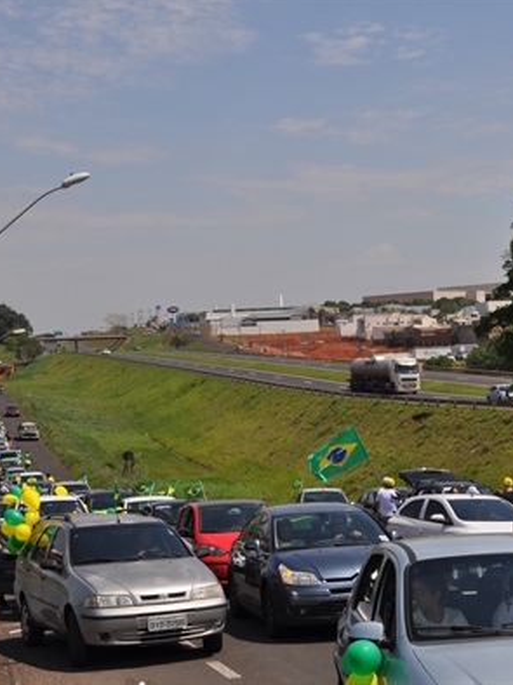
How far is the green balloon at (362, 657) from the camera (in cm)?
606.2
